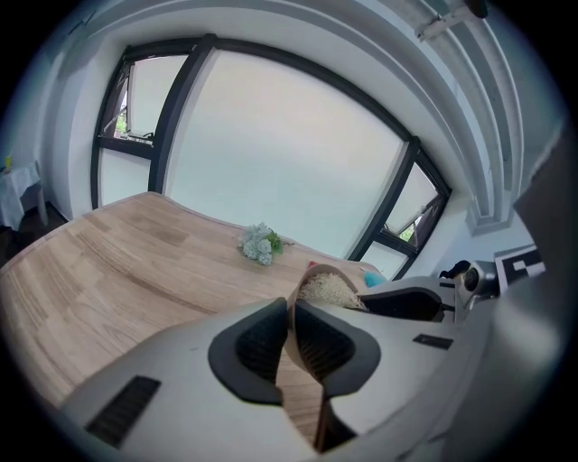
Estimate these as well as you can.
1. Find the rice. Give the pixel, then the depth in m.
x=330, y=289, 0.125 m
2. Point to the thin bowl wall.
x=312, y=272
